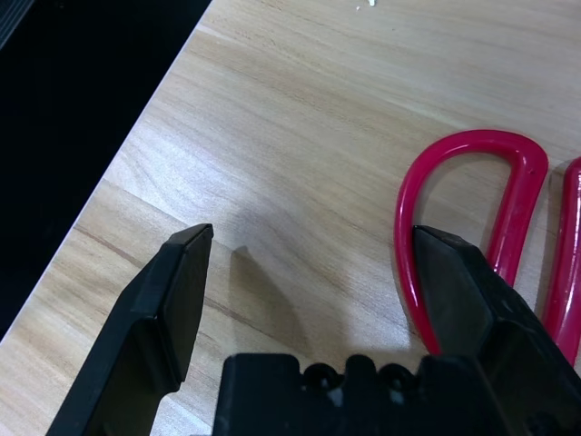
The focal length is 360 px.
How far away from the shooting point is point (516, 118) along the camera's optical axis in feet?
0.397

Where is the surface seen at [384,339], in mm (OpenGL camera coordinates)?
(30, -38, -113)

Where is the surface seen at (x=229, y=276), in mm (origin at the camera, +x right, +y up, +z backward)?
(-21, -20, -127)

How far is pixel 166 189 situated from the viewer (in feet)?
0.459

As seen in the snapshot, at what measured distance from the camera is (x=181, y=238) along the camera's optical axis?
0.109 m

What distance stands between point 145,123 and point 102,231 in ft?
0.156

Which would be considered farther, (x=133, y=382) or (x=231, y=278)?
(x=231, y=278)

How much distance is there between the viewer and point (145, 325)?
0.252 ft

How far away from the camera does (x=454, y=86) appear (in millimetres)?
127

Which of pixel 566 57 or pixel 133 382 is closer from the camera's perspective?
pixel 133 382

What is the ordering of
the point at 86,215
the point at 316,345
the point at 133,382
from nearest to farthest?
1. the point at 133,382
2. the point at 316,345
3. the point at 86,215

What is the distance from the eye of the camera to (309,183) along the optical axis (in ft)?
0.422

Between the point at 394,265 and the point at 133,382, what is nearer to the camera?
the point at 133,382

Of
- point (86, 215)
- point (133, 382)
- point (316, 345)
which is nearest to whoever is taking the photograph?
point (133, 382)

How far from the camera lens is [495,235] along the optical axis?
0.112m

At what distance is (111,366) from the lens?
0.217 ft

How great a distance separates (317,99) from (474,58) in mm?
58

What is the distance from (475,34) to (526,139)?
0.149 feet

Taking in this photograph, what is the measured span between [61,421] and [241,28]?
5.72 inches

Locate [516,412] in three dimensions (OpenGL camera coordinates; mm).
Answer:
(47, -40, -72)

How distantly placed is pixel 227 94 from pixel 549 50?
0.386 feet

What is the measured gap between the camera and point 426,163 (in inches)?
4.69
